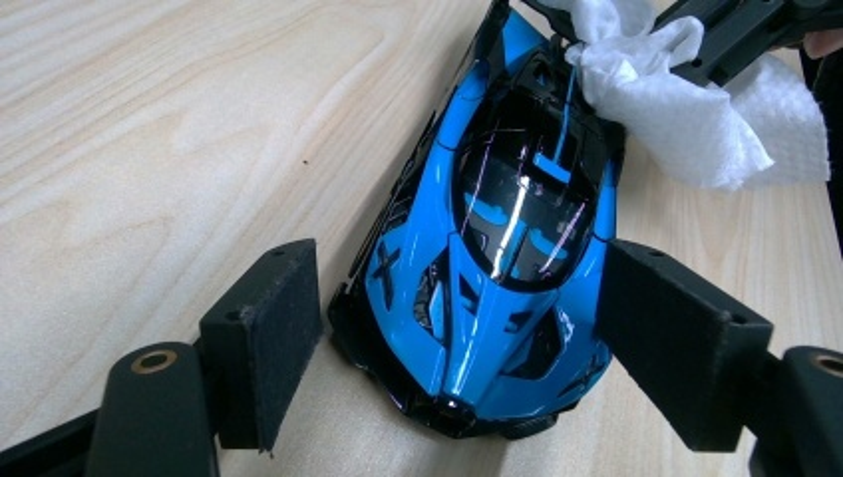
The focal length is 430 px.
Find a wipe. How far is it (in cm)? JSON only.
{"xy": [674, 110], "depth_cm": 12.8}
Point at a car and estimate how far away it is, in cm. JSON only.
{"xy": [498, 269], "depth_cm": 10.6}
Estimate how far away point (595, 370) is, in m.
0.096
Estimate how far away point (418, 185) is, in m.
0.111
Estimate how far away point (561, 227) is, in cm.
11.3
